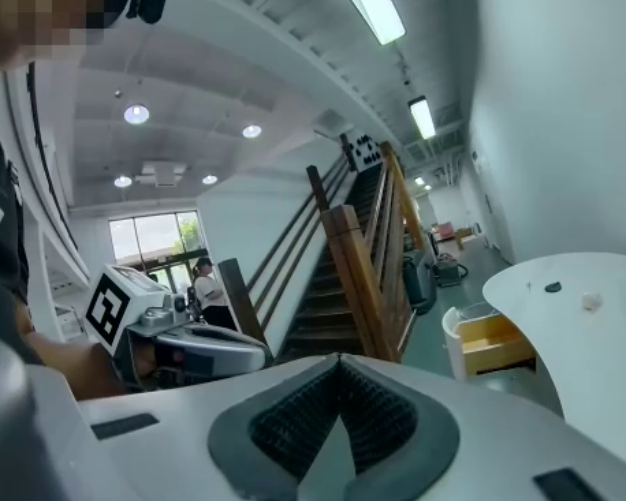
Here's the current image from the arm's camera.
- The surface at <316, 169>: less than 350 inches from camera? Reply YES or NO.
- YES.
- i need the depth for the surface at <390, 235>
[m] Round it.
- Its depth is about 1.89 meters.
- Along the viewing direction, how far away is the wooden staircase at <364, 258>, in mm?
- About 1135 millimeters from the camera.
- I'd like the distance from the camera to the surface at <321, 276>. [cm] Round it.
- 284 centimeters, roughly.
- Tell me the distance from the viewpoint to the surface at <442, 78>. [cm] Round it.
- Roughly 173 centimeters from the viewpoint.
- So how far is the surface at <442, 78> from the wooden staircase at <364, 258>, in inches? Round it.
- Straight line: 98 inches.
